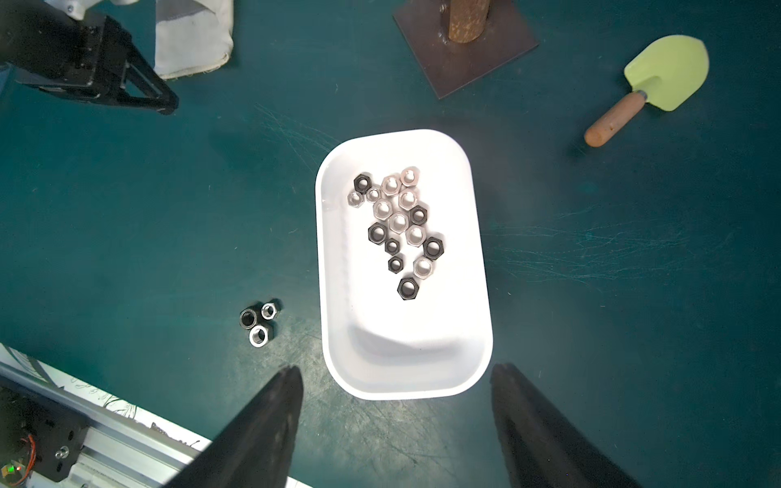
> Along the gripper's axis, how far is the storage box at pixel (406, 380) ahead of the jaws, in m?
0.127
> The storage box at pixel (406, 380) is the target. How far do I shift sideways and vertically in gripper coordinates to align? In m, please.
0.016 right; 0.160 down
